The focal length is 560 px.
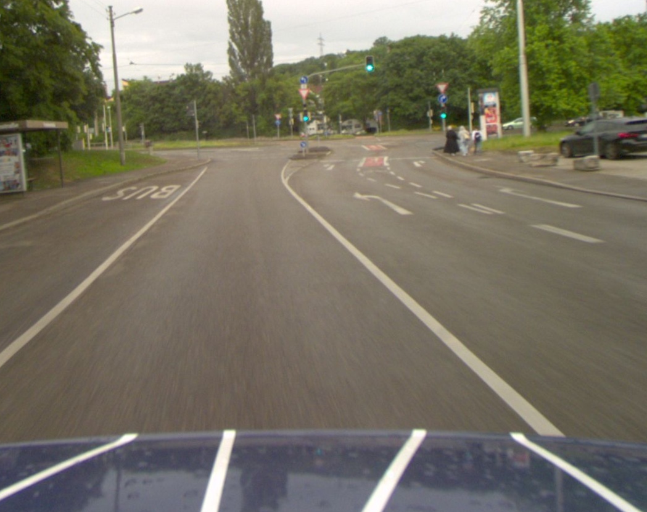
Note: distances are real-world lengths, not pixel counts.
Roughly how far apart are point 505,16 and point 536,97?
667cm

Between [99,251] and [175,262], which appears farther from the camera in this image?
[99,251]

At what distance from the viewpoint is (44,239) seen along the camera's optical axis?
10.4 meters

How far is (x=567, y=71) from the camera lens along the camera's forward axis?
43.4 meters

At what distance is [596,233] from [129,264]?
7.08 m

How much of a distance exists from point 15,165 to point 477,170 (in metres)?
16.5

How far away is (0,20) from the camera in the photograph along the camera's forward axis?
21.5m

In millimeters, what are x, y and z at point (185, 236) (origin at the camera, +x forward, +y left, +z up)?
(10161, 2577, 355)

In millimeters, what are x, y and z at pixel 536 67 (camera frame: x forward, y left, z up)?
(41951, -15037, 13745)

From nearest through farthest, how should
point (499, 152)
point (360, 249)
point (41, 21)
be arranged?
point (360, 249)
point (41, 21)
point (499, 152)

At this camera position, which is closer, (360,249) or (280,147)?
(360,249)

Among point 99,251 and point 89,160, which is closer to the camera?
point 99,251

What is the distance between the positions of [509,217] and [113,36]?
27.7m

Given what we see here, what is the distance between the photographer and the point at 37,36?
21312mm

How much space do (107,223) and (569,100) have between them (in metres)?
37.7

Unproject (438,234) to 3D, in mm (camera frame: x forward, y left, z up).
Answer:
(9717, -1782, 415)

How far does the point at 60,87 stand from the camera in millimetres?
26337

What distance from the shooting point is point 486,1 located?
45696 millimetres

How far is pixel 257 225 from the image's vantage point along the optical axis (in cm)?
1109

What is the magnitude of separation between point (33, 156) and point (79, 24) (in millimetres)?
6650

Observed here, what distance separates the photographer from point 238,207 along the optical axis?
1395 centimetres

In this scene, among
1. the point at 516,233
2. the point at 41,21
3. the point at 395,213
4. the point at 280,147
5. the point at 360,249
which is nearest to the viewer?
the point at 360,249

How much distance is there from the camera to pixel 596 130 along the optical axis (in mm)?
18369
